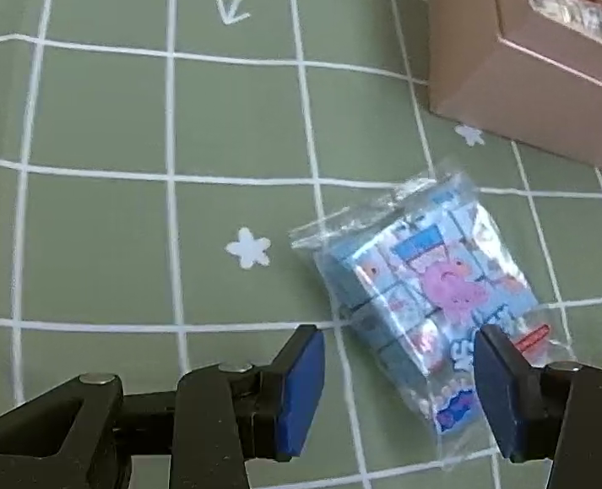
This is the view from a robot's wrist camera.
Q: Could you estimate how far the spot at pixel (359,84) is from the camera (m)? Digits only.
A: 0.237
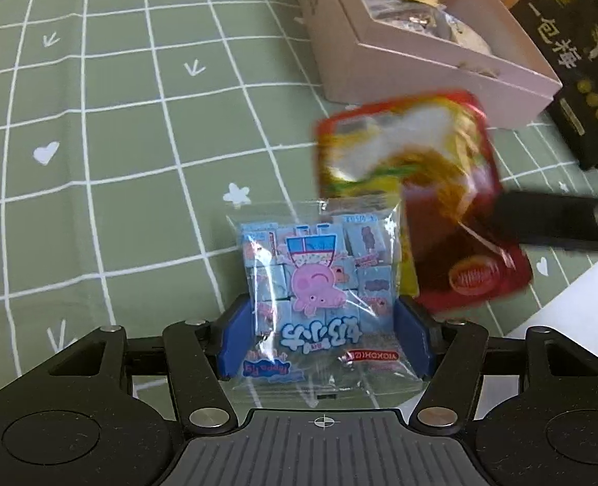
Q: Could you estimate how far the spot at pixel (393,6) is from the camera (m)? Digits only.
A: 0.251
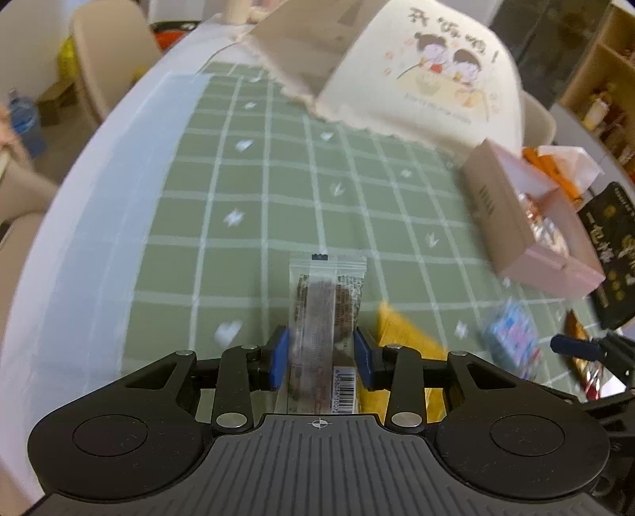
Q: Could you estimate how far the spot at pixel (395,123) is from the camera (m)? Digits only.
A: 0.384
